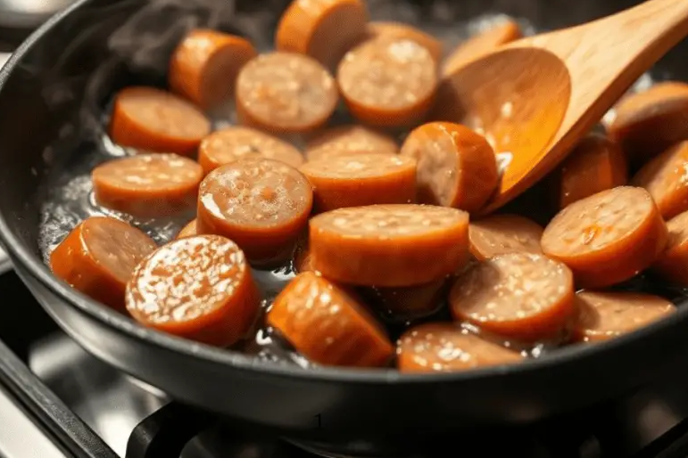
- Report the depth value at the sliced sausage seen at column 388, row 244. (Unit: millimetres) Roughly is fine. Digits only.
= 460
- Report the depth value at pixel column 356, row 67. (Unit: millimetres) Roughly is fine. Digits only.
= 608
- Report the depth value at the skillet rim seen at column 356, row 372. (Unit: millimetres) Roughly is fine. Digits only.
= 406
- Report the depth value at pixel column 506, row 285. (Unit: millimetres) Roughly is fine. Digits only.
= 480
